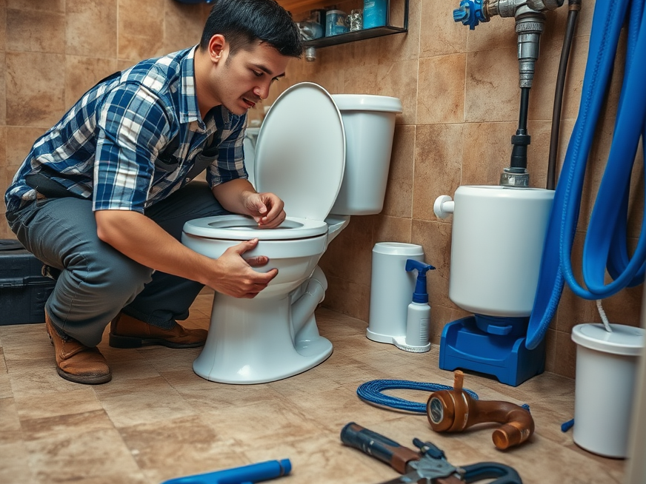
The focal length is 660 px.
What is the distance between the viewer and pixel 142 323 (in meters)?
1.96

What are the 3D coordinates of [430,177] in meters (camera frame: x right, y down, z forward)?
(0.34, -0.20, 2.10)

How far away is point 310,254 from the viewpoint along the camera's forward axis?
64.7 inches

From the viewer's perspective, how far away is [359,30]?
84.7 inches

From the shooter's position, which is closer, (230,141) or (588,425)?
(588,425)

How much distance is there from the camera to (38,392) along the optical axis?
1550 mm

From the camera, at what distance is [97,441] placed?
4.23ft

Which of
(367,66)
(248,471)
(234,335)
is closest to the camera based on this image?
(248,471)

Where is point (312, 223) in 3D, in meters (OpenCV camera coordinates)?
(-0.03, -0.05, 1.79)

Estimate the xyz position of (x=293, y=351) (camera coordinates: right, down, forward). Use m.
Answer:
(-0.08, 0.29, 1.78)

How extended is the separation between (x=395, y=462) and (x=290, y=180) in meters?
1.04

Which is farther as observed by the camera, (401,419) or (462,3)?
(462,3)

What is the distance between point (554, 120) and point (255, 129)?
3.47ft

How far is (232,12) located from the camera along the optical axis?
154cm

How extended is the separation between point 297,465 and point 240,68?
90 cm

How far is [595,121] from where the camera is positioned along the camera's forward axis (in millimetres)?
1555

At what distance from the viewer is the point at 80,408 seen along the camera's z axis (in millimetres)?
1462

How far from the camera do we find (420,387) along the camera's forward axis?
5.43 ft

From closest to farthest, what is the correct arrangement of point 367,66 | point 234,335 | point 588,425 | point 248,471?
point 248,471 → point 588,425 → point 234,335 → point 367,66

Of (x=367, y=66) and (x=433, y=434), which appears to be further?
(x=367, y=66)

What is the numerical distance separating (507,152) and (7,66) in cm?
183

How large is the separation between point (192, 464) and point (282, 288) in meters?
0.55

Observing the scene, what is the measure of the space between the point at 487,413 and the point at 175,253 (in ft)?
2.49
